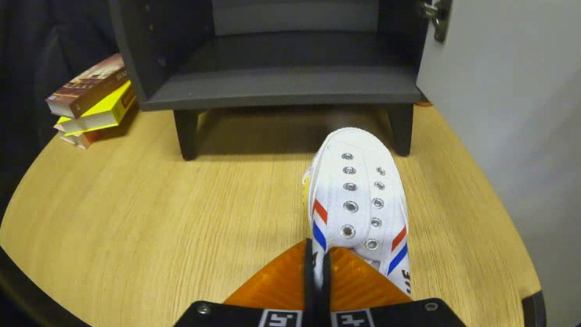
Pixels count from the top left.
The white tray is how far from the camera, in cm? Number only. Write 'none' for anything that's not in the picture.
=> none
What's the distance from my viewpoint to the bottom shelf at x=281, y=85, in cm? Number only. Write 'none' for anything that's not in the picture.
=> 27.2
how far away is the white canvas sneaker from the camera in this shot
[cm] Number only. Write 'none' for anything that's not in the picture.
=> 15.6
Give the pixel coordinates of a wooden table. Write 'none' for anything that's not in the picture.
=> x=124, y=222
